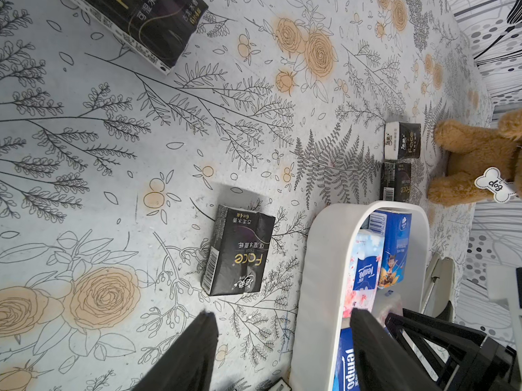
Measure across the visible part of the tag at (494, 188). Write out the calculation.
True size ≈ 5.5 cm
Opposite edges: (483, 173), (505, 202)
Size in pixels = √((505 - 483)² + (202 - 173)²) = 36 px
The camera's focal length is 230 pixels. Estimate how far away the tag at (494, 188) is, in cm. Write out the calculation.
Depth = focal length × true size / size in pixels = 230 × 5.5 / 36 = 35.1 cm
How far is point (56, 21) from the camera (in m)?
0.125
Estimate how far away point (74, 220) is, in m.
0.138
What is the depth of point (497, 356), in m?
0.209
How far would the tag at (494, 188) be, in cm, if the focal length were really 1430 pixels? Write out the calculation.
Depth = focal length × true size / size in pixels = 1430 × 5.5 / 36 = 218.5 cm
